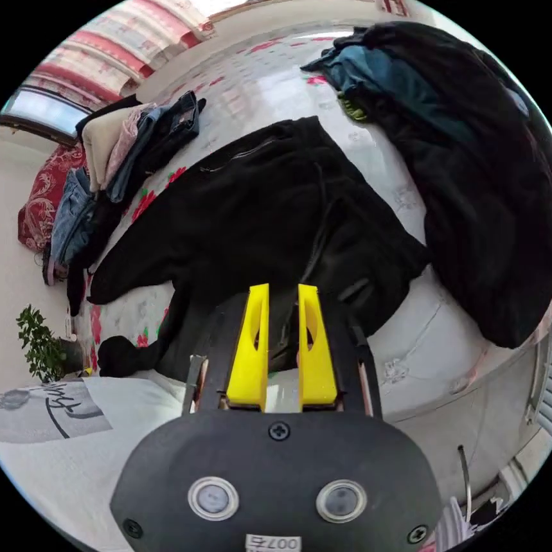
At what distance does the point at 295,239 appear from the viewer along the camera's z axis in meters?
0.286

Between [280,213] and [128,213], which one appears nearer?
[280,213]

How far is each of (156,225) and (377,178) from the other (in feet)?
1.905

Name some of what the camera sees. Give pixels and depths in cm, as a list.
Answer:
- black long pants [252,214]: 31.2 cm

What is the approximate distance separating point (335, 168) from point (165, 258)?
0.429 meters

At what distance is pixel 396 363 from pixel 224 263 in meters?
0.333

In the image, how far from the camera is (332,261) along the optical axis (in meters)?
0.256

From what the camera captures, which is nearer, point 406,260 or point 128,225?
point 406,260

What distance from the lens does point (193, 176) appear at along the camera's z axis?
430 mm

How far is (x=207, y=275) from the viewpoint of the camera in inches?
13.27

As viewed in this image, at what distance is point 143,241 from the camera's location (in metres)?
0.489

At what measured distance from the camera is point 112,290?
54.4cm

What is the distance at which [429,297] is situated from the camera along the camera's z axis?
0.676 ft

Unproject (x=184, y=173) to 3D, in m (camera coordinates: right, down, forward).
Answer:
(-0.267, -0.308, 0.445)

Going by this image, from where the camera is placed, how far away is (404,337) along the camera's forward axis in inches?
8.32

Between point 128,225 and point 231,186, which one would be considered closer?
point 231,186

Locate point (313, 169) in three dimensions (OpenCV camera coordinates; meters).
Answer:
(0.065, -0.187, 0.285)

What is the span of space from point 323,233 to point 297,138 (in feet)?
0.695
